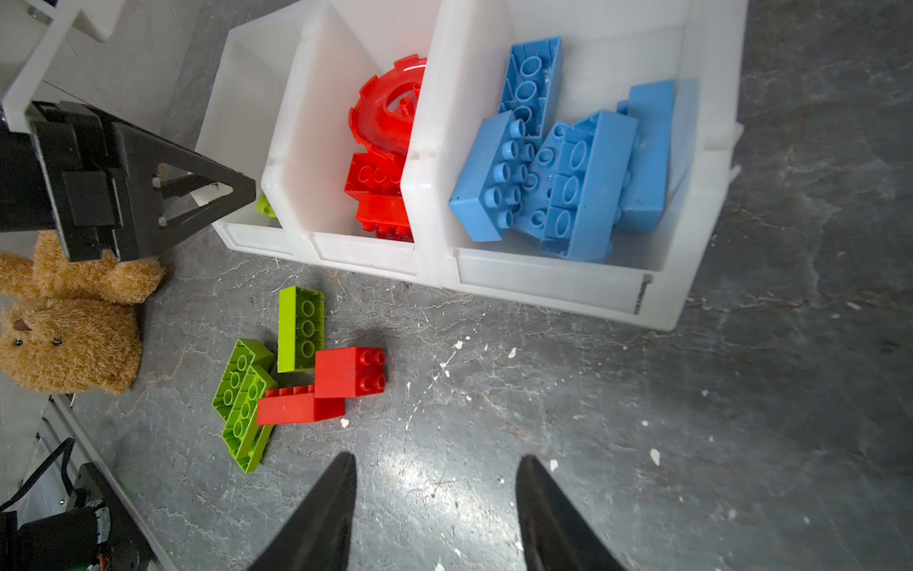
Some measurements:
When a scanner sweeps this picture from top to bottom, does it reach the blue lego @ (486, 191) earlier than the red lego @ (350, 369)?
yes
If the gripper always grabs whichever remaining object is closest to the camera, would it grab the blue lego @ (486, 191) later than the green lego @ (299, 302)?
no
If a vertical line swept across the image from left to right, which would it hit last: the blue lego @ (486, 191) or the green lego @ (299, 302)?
the blue lego
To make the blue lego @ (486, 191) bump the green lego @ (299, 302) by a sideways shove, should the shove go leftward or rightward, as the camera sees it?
leftward
